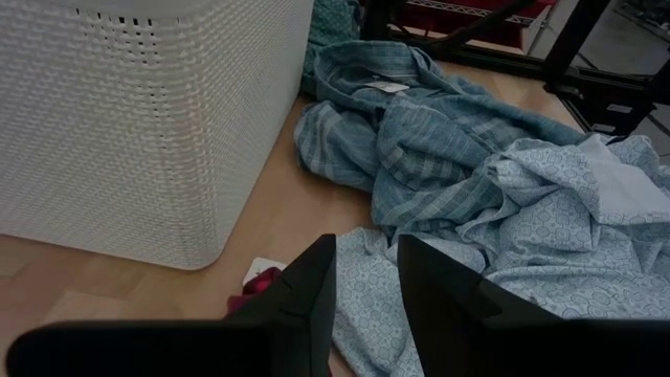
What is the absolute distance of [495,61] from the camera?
2.177 ft

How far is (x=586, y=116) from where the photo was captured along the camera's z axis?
712mm

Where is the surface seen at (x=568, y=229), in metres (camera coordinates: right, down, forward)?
(0.150, 0.024, 0.217)

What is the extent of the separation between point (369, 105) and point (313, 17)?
0.256 metres

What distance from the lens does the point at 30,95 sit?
5.77 inches

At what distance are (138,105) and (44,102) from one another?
0.144 feet

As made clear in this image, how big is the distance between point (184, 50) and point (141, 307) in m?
0.178

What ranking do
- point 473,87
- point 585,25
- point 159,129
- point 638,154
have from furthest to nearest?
point 585,25 → point 473,87 → point 638,154 → point 159,129

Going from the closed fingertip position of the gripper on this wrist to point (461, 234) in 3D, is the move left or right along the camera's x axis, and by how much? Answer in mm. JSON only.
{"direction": "right", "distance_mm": 85}

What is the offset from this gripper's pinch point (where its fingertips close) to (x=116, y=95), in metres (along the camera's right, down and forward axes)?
(-0.104, -0.060, 0.033)

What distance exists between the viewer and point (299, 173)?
13.95 inches

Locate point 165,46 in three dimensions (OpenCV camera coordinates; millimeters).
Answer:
(-66, -57, 130)

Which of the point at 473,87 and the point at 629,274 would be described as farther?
the point at 473,87

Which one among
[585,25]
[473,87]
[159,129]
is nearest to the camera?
[159,129]

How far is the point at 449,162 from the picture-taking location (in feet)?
0.960

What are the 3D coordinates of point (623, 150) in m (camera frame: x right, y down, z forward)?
(0.208, -0.031, 0.244)

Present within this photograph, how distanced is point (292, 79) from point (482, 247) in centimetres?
28.1

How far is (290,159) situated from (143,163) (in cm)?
20.5

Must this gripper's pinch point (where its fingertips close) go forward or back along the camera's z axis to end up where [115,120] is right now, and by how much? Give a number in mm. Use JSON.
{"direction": "forward", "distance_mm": 42}

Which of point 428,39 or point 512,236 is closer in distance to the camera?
point 512,236

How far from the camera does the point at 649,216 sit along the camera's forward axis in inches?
8.15

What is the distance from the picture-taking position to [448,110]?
1.121 feet

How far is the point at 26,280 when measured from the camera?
0.756ft

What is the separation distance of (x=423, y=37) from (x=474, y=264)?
0.592 meters

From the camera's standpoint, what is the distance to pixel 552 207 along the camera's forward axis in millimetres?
227

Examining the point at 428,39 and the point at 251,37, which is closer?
the point at 251,37

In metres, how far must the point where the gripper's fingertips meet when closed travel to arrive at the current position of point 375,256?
0.151
